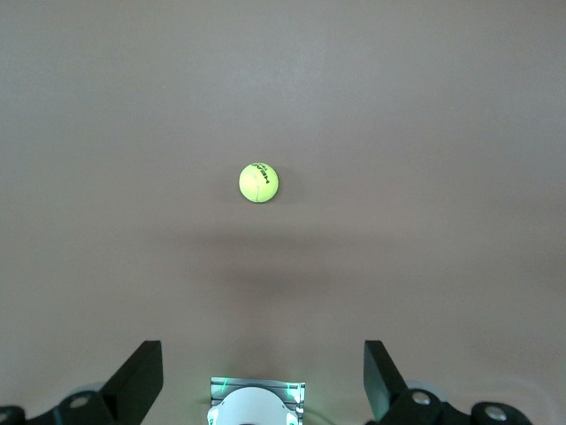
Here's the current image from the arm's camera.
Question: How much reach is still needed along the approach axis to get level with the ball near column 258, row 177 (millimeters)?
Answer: approx. 404 millimeters

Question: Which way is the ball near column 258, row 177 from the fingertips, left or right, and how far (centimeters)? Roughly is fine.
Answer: 3 centimeters to the left

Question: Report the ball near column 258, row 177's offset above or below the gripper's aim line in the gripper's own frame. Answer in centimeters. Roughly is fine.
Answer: 9 centimeters up

